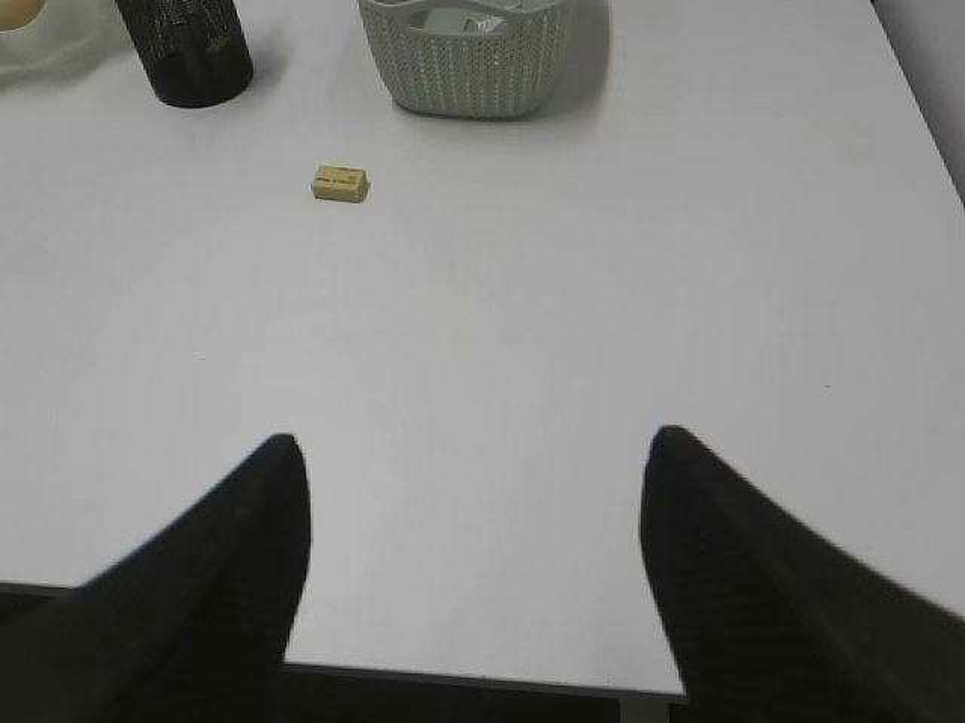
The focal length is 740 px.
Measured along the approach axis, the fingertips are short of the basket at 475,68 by forty-two centimetres.
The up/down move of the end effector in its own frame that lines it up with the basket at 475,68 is three centimetres up.
